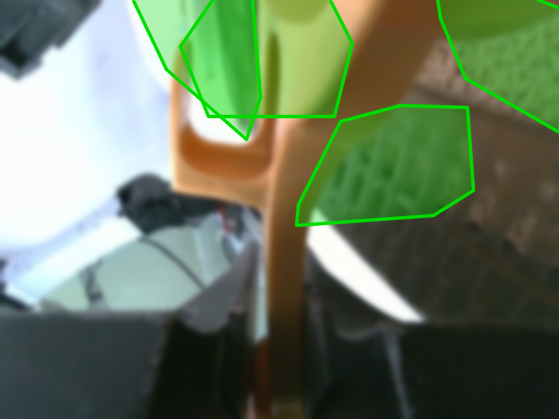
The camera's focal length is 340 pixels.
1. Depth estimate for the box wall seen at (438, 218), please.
91 mm
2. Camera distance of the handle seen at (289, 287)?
85 mm
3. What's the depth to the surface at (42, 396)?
29 mm
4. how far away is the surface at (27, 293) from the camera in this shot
496 mm
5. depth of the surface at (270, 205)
80 mm
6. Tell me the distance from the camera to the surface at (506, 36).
107 mm
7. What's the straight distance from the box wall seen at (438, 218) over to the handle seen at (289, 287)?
44 mm
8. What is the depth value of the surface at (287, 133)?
67 mm
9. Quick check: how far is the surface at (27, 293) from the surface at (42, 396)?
595 mm
